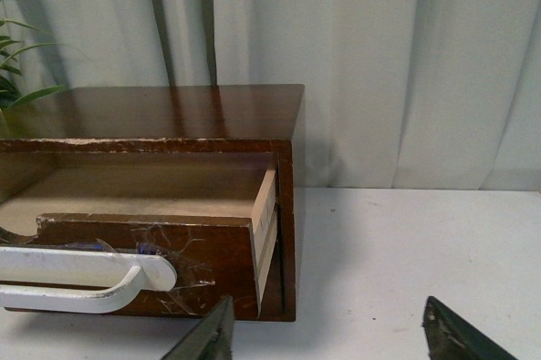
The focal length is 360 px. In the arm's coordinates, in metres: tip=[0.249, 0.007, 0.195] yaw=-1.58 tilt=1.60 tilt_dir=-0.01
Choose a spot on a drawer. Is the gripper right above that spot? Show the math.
Drawer: at (185, 204)
Where the gripper would land: below the image
Offset right in the image: about -0.121 m
Offset up in the image: about 0.258 m
Image right, in the arm's axes = (cos(yaw), sin(yaw)) = (cos(-1.58), sin(-1.58)) = (-0.009, -1.000)
Image up, in the arm's axes = (-sin(yaw), cos(yaw)) = (1.000, -0.009)
Move = offset right * image right + offset up * image up = -0.121 * (-0.009, -1.000) + 0.258 * (1.000, -0.009) = (0.259, 0.119) m
Goal = tip + move = (0.249, 0.007) + (0.259, 0.119) = (0.508, 0.126) m
Distance to move = sqrt(0.259^2 + 0.119^2) = 0.285 m
Lined up (within 0.02 m)? 0.285 >= 0.02, so no
